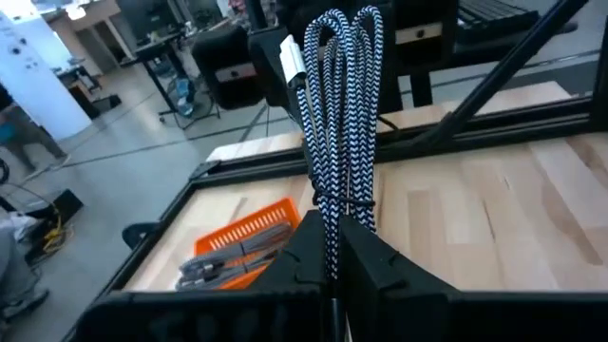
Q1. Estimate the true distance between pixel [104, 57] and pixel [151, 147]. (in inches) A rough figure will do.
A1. 112 inches

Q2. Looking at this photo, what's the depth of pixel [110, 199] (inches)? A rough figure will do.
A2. 110 inches

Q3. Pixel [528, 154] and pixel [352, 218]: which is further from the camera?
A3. Pixel [528, 154]

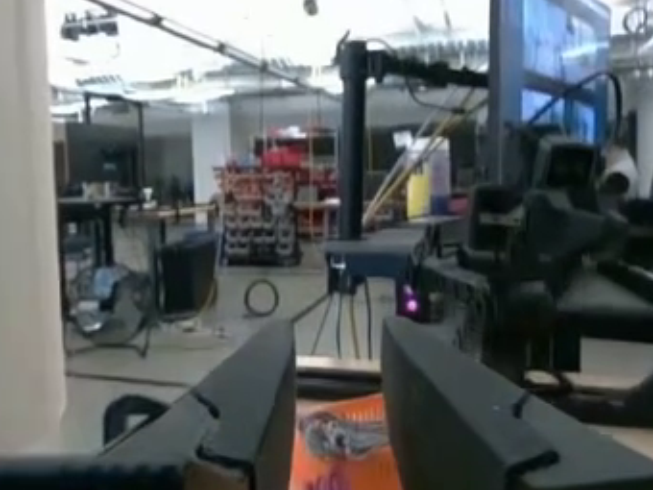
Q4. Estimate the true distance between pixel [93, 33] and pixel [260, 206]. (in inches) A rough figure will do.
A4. 70 inches

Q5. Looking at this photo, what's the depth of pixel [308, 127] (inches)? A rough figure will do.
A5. 180 inches

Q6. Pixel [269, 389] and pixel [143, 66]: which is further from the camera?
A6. Pixel [143, 66]

